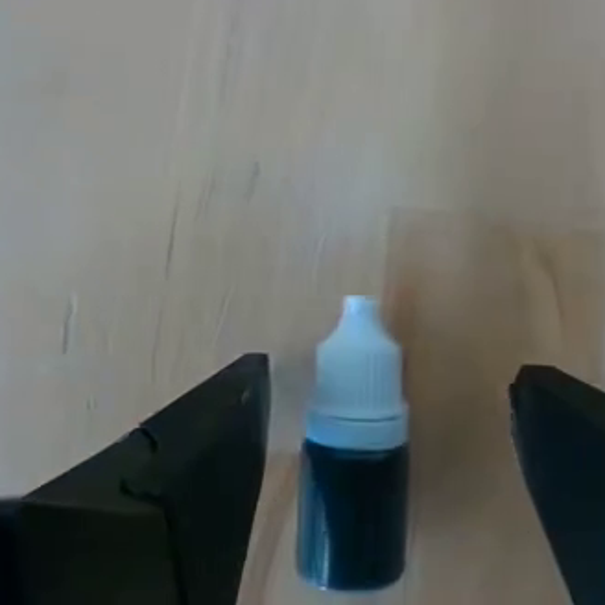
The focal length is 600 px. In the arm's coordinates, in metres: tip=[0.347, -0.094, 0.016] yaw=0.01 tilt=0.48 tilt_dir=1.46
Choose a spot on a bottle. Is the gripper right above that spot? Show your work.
Bottle: pixel (355, 473)
Where the gripper would land: (396, 384)
Gap right in the picture ~ -0.008 m
Gap up in the picture ~ -0.014 m
Picture right, in the arm's axes = (cos(yaw), sin(yaw)) = (cos(0.01), sin(0.01)) = (1.000, 0.010)
Picture up, in the arm's axes = (-sin(yaw), cos(yaw)) = (-0.010, 1.000)
Move = gap right * picture right + gap up * picture up = -0.008 * (1.000, 0.010) + (-0.014) * (-0.010, 1.000) = (-0.008, -0.014) m
Goal = tip + move = (0.347, -0.094) + (-0.008, -0.014) = (0.339, -0.108) m
Distance to move = sqrt((-0.008)**2 + (-0.014)**2) = 0.016 m
Lined up (within 0.02 m)? 0.016 < 0.02, so yes
